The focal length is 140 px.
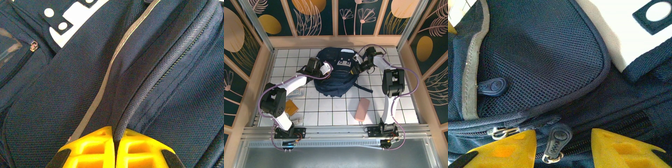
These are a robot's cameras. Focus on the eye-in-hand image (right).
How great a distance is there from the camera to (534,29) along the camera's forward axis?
5.31 inches

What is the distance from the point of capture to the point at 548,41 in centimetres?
12.2

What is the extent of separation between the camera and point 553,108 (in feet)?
0.289

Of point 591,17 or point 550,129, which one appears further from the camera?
point 591,17

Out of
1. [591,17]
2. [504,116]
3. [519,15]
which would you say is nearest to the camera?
[504,116]

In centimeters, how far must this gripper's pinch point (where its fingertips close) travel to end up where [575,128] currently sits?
1.1

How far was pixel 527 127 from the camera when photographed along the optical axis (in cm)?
8.9

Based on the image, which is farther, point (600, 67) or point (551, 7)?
point (551, 7)

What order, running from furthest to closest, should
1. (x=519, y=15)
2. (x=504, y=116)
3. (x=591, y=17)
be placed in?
(x=519, y=15)
(x=591, y=17)
(x=504, y=116)

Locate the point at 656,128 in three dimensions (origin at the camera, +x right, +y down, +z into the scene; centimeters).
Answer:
(6.5, 2.9, 9.3)

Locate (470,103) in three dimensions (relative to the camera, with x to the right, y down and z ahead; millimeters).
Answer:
(-60, 12, 92)

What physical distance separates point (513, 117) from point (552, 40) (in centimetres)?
7.4

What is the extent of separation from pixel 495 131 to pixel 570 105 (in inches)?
2.03

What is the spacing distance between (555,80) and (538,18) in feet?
0.267

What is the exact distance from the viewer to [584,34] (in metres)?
0.112

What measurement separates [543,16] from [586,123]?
111mm

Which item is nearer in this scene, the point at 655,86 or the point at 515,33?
the point at 655,86

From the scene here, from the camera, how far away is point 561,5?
13.5 centimetres

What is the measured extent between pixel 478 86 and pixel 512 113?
0.037 m

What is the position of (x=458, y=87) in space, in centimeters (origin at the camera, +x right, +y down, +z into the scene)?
(-7.3, 0.2, 9.8)

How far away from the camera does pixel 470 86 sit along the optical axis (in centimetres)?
9.7

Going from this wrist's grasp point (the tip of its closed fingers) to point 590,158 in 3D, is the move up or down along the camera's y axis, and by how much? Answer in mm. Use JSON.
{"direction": "down", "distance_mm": 20}

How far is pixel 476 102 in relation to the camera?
3.65 inches

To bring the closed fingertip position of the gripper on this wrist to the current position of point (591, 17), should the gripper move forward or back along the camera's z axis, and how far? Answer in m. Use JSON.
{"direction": "forward", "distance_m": 0.030}

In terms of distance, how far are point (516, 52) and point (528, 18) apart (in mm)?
50

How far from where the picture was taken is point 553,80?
0.096 metres

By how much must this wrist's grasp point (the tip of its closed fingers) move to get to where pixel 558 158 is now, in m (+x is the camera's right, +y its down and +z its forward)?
(-0.003, 0.018, 0.005)
